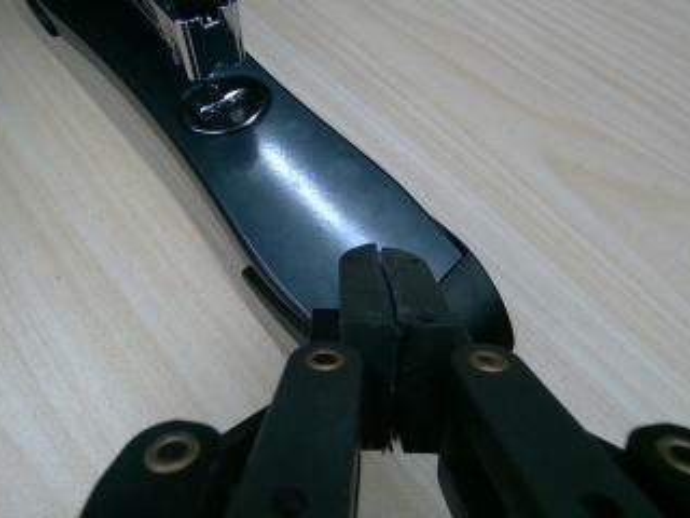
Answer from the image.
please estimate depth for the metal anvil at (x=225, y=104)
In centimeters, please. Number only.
14.0
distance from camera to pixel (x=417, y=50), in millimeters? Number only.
182
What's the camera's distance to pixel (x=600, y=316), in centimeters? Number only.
13.3
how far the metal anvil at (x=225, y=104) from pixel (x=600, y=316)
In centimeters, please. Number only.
12.5
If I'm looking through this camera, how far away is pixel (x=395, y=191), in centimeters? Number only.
13.0
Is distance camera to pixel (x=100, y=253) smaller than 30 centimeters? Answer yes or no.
Yes.
